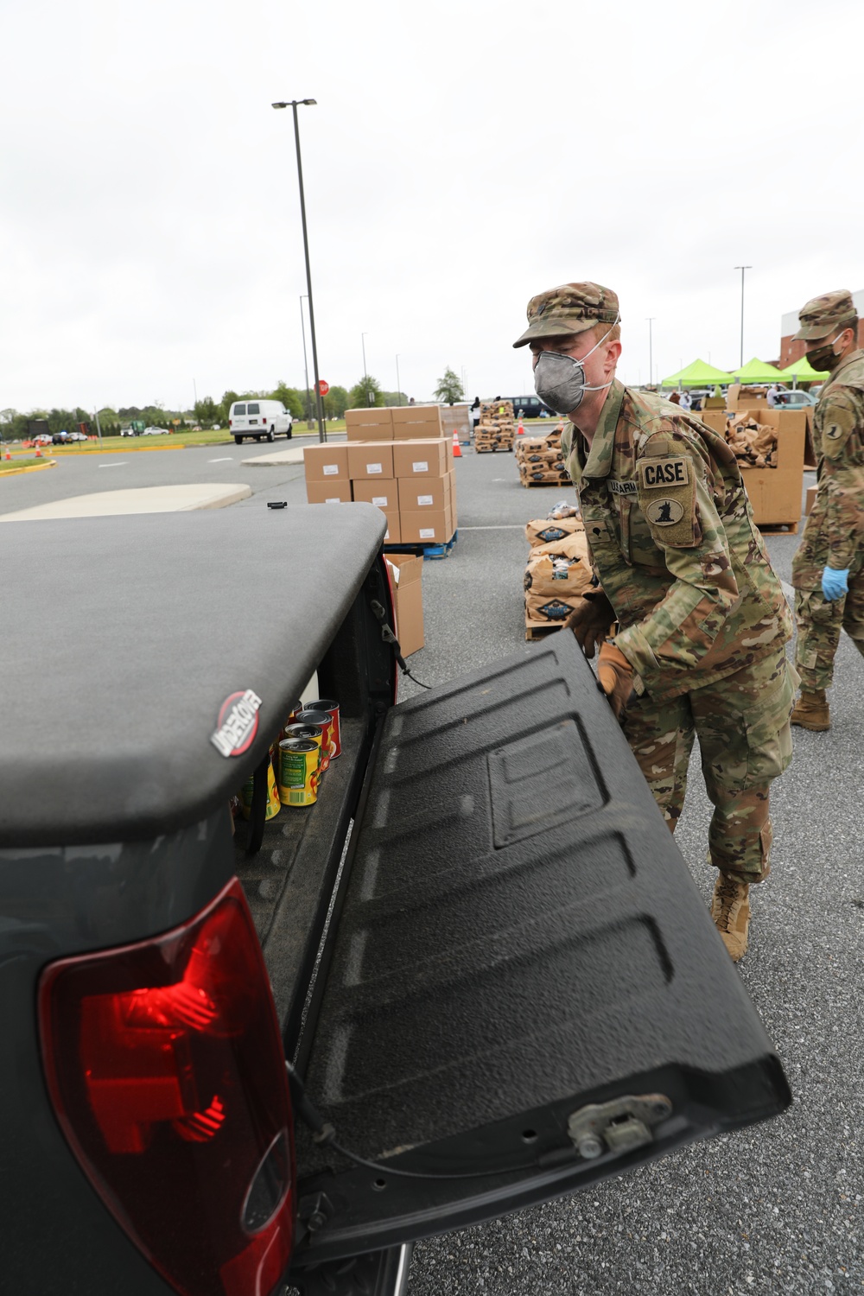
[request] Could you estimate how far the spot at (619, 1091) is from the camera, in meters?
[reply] Around 1.365m.
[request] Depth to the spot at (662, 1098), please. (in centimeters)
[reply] Around 136.0cm.
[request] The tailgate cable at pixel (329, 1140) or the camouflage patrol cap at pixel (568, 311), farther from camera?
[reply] The camouflage patrol cap.
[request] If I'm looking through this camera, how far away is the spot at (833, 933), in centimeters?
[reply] Around 282.5cm.
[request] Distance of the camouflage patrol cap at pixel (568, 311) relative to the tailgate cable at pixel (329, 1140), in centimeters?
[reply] Around 170.9cm.
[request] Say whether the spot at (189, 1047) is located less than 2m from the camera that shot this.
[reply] Yes.
